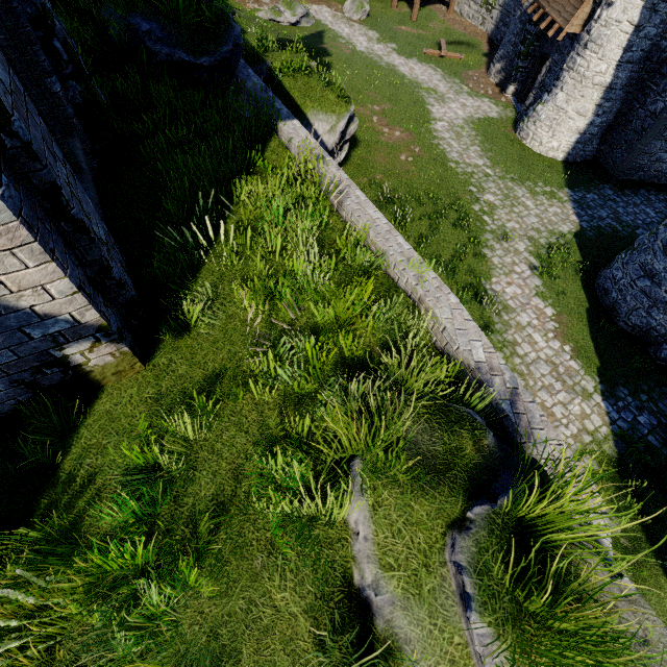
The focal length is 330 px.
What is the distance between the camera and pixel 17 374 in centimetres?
324

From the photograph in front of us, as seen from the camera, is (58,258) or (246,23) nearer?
(58,258)

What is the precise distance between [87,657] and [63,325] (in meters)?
2.82

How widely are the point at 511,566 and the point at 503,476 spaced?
0.93m

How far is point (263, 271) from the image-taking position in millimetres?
4805

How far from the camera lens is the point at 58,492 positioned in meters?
3.41

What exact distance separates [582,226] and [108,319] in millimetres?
18298

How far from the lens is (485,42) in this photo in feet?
86.5

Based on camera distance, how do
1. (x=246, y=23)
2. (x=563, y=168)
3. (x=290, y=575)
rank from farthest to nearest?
(x=246, y=23) > (x=563, y=168) > (x=290, y=575)

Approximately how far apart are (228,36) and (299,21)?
25.2 m

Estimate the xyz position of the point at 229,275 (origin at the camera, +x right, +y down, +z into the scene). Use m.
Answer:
(-1.61, -0.90, 5.16)

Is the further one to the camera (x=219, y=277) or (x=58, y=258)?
(x=219, y=277)

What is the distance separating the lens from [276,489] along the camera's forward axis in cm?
361

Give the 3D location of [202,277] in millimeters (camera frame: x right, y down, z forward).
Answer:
(-1998, -852, 5094)

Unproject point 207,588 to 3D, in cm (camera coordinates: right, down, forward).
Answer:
(-117, 237, 310)

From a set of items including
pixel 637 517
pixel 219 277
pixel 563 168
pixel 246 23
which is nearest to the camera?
pixel 219 277

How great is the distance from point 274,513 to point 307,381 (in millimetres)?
1531

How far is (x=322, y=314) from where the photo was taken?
4.93m

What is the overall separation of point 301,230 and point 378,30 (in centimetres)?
3087

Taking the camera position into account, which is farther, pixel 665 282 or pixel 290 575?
pixel 665 282

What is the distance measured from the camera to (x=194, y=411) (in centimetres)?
399

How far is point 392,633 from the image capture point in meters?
2.89

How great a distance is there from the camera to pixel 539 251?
45.1 ft
